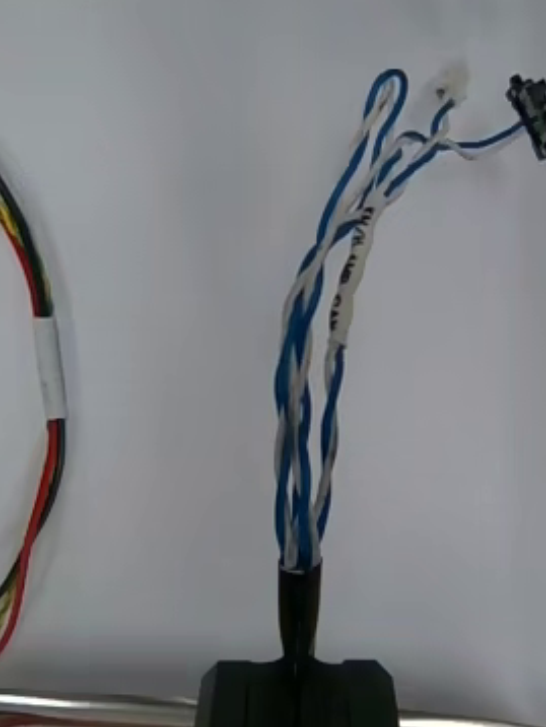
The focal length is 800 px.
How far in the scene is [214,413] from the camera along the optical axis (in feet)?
0.590

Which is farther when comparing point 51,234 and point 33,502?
point 33,502

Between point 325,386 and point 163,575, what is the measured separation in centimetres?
6.7

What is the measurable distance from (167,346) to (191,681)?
0.305ft

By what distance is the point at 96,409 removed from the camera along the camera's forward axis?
18.3 cm

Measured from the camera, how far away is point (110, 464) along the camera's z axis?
189 millimetres

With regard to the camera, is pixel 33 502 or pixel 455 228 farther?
pixel 33 502

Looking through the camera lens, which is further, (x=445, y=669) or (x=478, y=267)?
(x=445, y=669)

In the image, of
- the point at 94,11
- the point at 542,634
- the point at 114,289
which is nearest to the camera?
the point at 94,11

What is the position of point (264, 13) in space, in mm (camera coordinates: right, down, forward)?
(-2, -65, 144)

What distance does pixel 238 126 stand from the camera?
15.4cm

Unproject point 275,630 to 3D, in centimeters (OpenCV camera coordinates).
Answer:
(0.1, 6.5, 20.3)

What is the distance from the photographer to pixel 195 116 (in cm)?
15.4

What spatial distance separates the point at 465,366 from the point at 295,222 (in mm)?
47

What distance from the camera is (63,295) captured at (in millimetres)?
173

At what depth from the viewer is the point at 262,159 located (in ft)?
0.511

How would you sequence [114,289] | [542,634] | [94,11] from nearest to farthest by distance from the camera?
[94,11]
[114,289]
[542,634]

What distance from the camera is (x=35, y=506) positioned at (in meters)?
0.191

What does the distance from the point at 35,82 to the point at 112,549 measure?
0.109 m

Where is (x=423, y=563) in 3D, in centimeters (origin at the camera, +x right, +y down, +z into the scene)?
(3.5, 4.6, 18.9)

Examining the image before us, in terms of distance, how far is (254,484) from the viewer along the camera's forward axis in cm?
18.6

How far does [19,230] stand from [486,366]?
102mm

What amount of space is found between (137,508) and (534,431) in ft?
0.303
